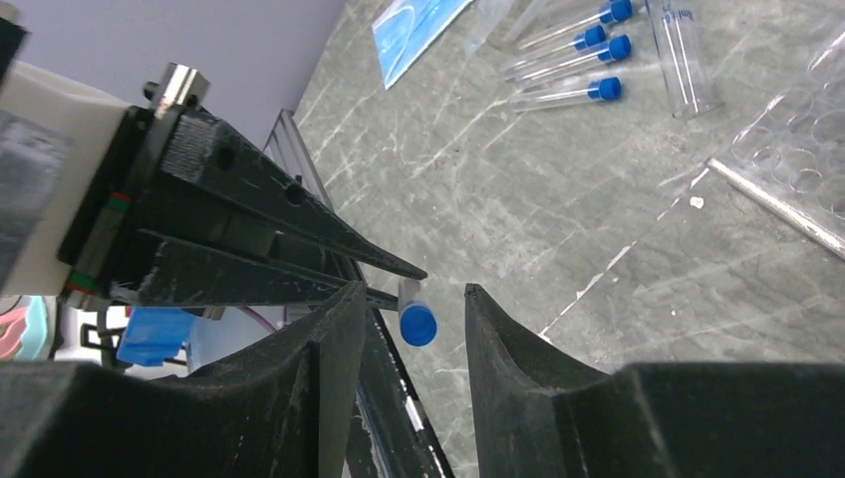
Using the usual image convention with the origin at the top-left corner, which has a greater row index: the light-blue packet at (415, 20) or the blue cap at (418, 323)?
the blue cap
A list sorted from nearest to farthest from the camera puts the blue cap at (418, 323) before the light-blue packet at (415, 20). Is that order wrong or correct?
correct
